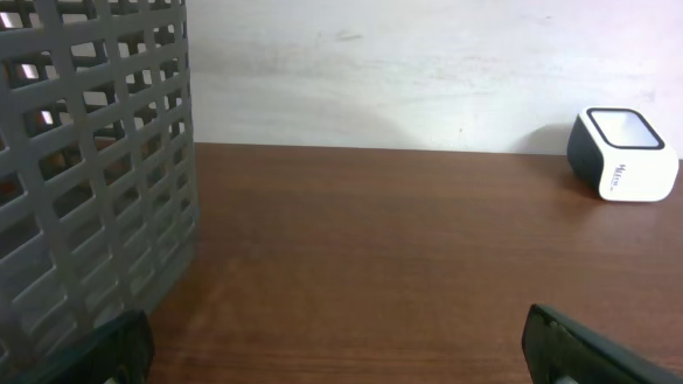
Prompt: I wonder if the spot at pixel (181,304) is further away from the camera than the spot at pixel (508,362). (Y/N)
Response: Y.

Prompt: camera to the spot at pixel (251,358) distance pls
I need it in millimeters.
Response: 279mm.

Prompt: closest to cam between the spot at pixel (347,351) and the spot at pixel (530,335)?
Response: The spot at pixel (530,335).

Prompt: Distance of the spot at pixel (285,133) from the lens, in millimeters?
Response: 639mm.

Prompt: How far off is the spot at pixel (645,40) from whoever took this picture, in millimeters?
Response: 524mm.

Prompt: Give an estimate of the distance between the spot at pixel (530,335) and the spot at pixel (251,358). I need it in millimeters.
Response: 236mm.

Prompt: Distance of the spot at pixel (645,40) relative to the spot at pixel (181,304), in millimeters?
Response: 671mm.

